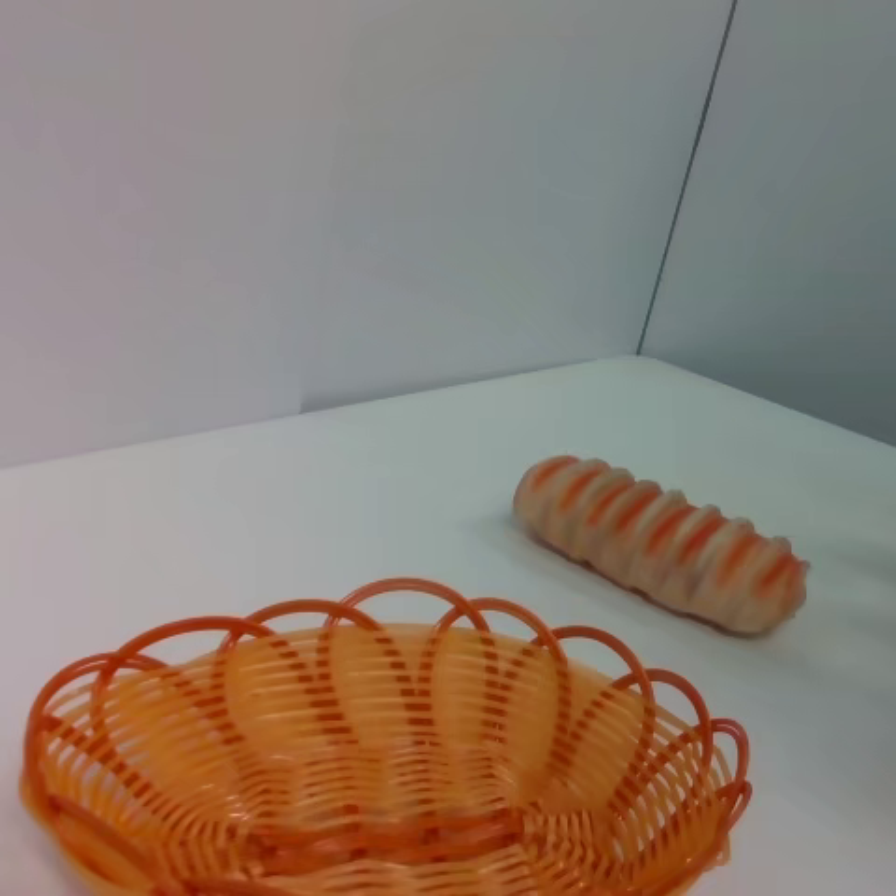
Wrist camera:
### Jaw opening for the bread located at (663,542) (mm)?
52 mm.

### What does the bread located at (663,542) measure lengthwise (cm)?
13.9 cm.

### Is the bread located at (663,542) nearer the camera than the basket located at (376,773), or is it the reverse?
The basket.

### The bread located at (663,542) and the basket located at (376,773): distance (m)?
0.200 m.

